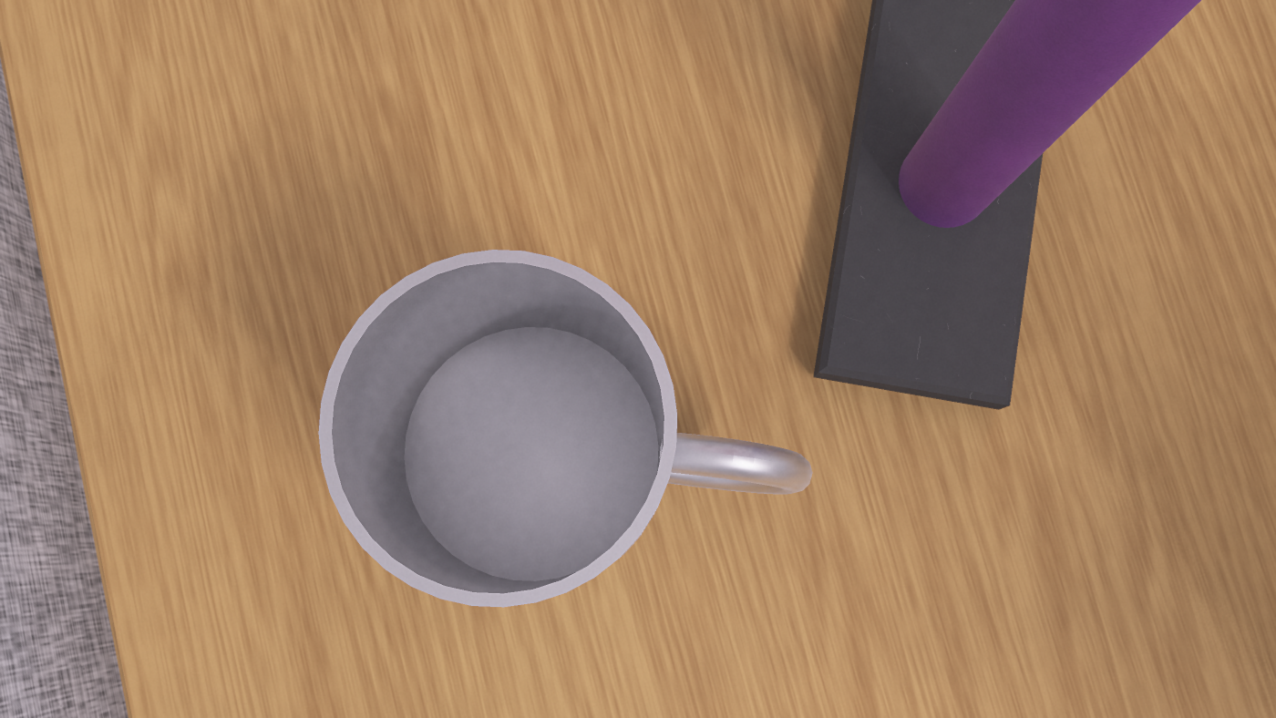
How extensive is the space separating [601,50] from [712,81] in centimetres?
3.7

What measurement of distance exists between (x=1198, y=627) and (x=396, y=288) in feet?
0.833

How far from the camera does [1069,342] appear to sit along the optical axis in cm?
36.6

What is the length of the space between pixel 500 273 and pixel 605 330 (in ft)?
0.142

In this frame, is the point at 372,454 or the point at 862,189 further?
the point at 862,189

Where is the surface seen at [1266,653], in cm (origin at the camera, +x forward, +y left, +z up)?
(35.2, -18.6, -8.7)

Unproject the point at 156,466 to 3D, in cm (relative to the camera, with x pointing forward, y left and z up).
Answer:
(36.1, 14.6, -3.2)

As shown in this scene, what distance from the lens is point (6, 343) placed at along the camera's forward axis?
435mm

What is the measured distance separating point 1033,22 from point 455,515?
210 millimetres

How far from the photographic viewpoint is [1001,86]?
0.263 meters

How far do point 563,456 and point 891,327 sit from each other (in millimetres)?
105

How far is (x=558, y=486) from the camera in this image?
35.6cm

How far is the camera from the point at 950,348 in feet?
1.151

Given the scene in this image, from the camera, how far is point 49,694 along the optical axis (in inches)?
15.79

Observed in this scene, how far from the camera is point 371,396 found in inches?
12.08

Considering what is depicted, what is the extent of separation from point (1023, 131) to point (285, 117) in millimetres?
227

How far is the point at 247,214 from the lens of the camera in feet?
1.223

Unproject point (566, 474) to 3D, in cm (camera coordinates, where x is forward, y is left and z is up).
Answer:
(35.6, 2.1, -3.4)

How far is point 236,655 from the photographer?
35.2 cm

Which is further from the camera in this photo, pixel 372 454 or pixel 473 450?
pixel 473 450
